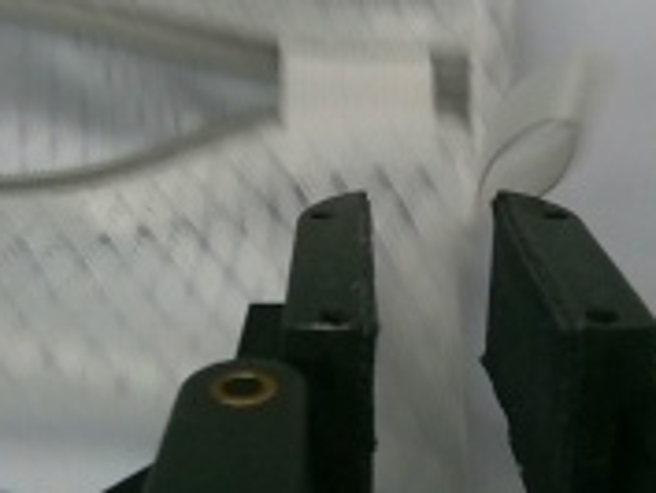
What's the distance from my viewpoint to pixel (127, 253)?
139 mm.
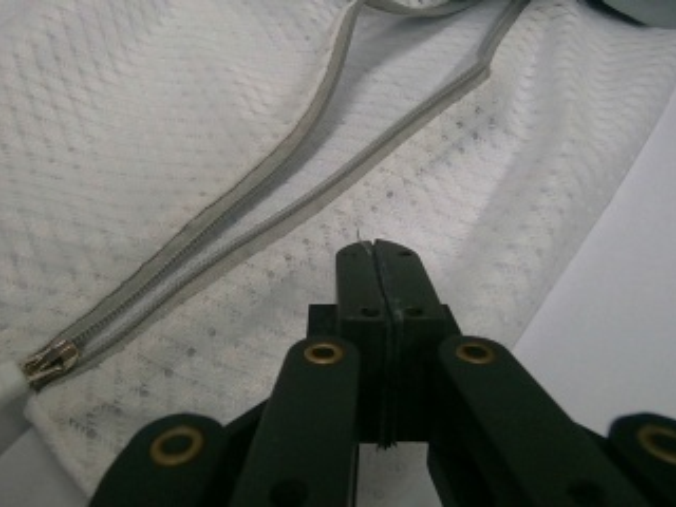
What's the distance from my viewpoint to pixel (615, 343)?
127 mm.
